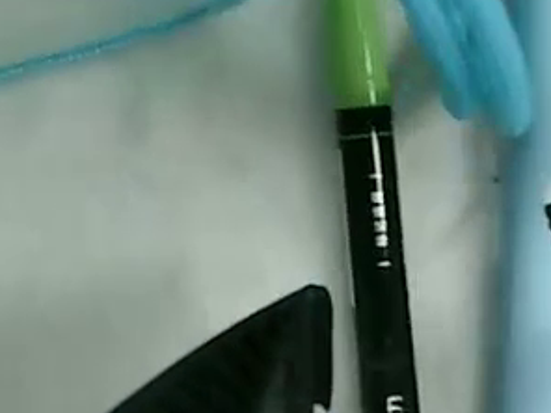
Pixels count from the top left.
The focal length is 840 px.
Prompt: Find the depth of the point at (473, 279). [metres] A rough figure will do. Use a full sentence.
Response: From where the picture was taken, the point at (473, 279) is about 0.16 m away.

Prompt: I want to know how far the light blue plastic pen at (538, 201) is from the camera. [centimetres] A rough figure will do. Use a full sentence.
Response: The range from the camera to the light blue plastic pen at (538, 201) is 15 cm.

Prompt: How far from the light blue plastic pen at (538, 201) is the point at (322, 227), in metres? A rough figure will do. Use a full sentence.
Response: Between the point at (322, 227) and the light blue plastic pen at (538, 201), the distance is 0.04 m.

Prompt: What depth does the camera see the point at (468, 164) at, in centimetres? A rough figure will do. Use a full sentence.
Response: The distance between the lens and the point at (468, 164) is 16 cm.

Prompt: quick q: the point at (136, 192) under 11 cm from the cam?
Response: no

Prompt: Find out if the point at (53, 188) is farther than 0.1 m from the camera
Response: yes

